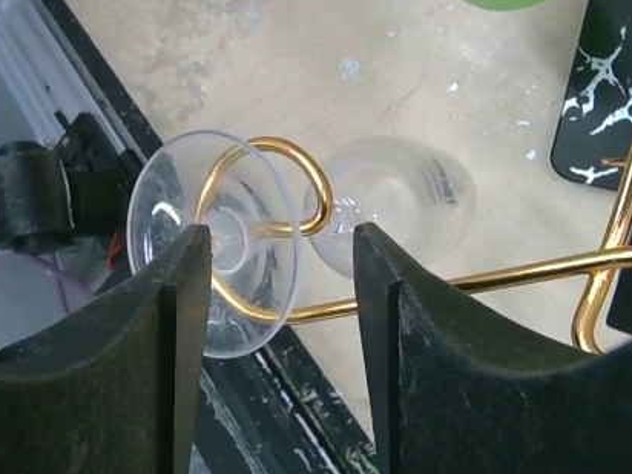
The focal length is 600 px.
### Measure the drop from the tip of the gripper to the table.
Approx. 11.7 in.

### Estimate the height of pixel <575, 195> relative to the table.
Approx. 0.0 in.

